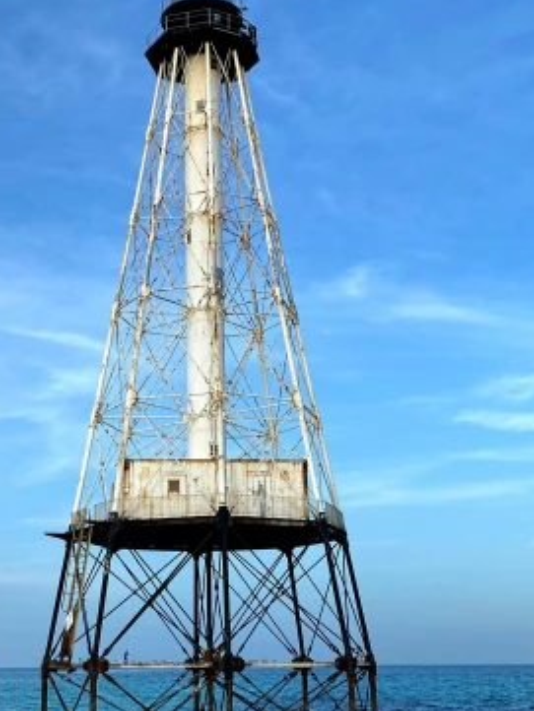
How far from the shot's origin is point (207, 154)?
39.8 metres

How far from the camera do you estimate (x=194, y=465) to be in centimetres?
3532

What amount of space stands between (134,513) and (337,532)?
7770mm

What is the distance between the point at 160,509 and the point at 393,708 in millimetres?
35971

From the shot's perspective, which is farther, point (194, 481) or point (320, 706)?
point (320, 706)

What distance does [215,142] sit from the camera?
4019cm

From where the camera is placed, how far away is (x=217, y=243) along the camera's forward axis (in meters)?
38.8

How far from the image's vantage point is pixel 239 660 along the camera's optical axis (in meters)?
35.2

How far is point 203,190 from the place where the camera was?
129 ft

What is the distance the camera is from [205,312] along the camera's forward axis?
37.8m

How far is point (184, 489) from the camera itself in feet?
115

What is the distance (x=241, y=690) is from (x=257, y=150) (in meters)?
41.1

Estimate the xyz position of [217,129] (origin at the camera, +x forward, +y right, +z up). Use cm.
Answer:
(4053, -199, 889)

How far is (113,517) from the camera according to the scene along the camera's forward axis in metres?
34.4

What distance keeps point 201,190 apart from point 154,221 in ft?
7.15

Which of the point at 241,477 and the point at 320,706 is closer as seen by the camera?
the point at 241,477

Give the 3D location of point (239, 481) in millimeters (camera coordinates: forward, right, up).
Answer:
(35336, -988, -4361)

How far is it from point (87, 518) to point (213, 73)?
18432 millimetres

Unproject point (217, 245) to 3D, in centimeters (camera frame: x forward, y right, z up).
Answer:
(3876, -190, 416)

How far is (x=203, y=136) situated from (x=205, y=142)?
299 millimetres
